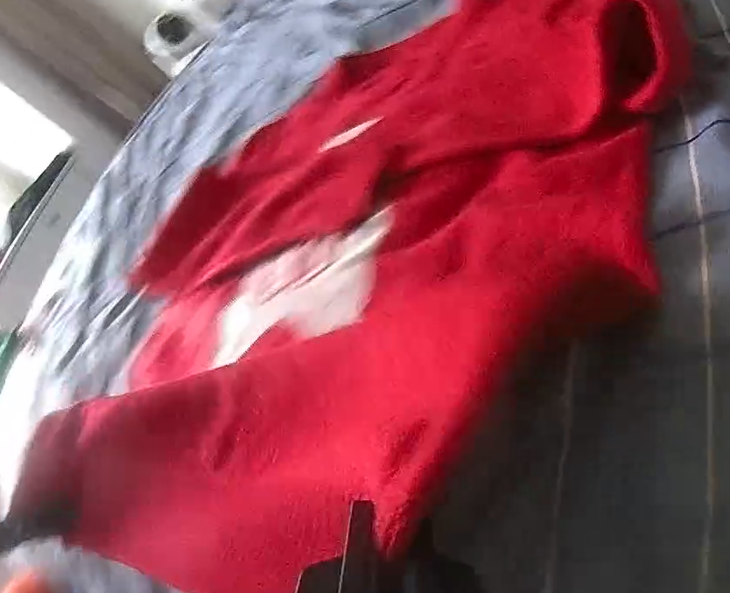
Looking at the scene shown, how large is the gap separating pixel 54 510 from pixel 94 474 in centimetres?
3.1

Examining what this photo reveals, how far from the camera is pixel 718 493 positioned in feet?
0.395

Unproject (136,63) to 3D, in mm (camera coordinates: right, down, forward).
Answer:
(-1085, -1151, 2248)

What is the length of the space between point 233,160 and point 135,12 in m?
2.287

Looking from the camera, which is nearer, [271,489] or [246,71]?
[271,489]

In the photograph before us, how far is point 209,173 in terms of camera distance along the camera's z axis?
441 millimetres

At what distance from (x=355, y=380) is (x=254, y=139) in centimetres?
39.2

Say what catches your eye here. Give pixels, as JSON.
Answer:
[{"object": "sweater", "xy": [421, 320]}]

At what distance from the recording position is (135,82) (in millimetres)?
2253

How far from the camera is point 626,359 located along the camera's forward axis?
0.529 feet

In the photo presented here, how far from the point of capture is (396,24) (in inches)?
18.15

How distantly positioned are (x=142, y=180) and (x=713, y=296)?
2.671 ft

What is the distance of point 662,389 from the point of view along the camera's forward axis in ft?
0.485

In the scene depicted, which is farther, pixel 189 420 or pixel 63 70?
pixel 63 70

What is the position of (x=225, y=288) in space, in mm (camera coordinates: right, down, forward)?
(-91, -7, 345)

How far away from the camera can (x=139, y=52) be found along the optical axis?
2.250 m

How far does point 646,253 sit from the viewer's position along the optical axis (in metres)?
0.171

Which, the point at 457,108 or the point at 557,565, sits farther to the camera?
the point at 457,108
